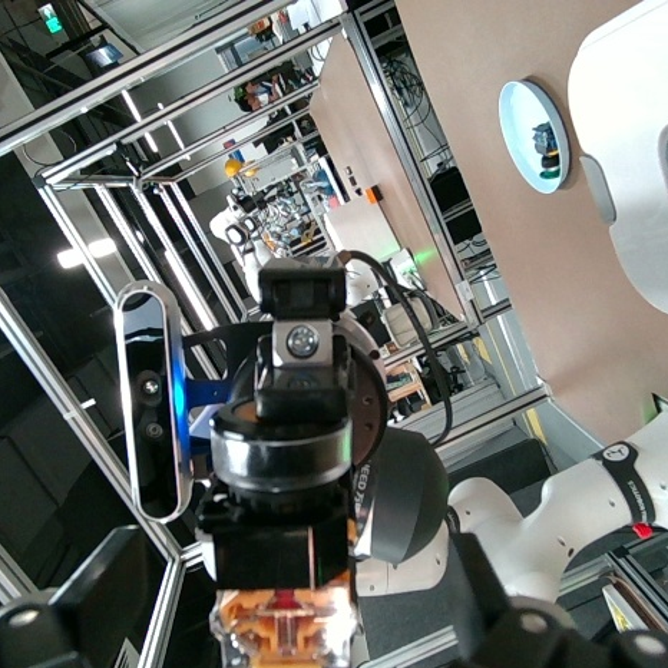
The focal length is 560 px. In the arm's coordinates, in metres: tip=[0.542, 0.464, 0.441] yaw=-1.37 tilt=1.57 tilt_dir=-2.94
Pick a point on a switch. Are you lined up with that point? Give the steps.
Switch: at (283, 631)
Spot straight below the gripper: (356, 521)
Offset right in the image ~ 0.012 m (measured parallel to the ground, though from here the point appears left of the landing spot)
Offset up in the image ~ 0.016 m (measured parallel to the ground, though from here the point appears below the landing spot)
Image right, in the arm's axes = (cos(yaw), sin(yaw)) = (cos(-1.37), sin(-1.37)) = (0.199, -0.980)
Image up, in the arm's axes = (-sin(yaw), cos(yaw)) = (0.980, 0.199)
Move = offset right * image right + offset up * image up = 0.012 * (0.199, -0.980) + 0.016 * (0.980, 0.199) = (0.018, -0.009) m
Target = tip + move = (0.542, 0.464) + (0.018, -0.009) = (0.560, 0.455) m
Length of the move = sqrt(0.018**2 + (-0.009)**2) = 0.02012 m
Lined up (within 0.02 m)? 0.02012 >= 0.02, so no
